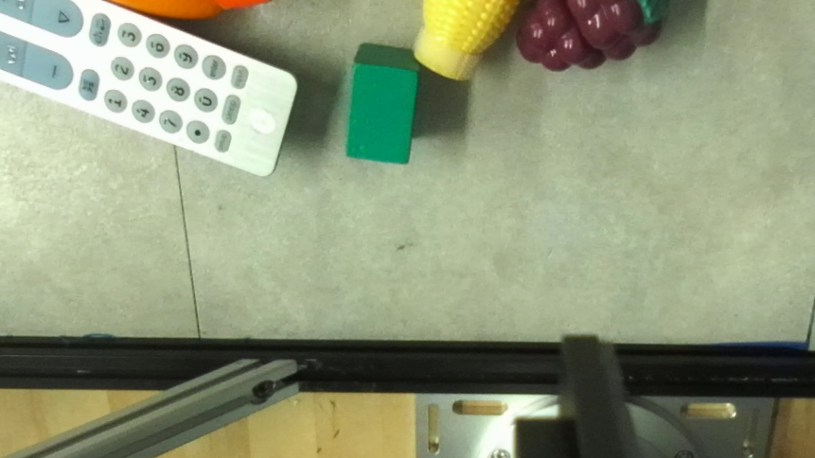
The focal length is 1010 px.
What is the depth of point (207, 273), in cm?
49.4
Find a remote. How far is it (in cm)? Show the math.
Position in the image: (35, 33)
Edges: (87, 112), (126, 8)
Size in the image = √((126 − 87)² + (112 − 8)²) = 111 px
Real size ≈ 4.7 cm
Depth = focal length × real size / size in the image = 1010 × 4.7 / 111 = 42.8 cm
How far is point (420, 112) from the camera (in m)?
0.455
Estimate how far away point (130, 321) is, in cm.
50.6
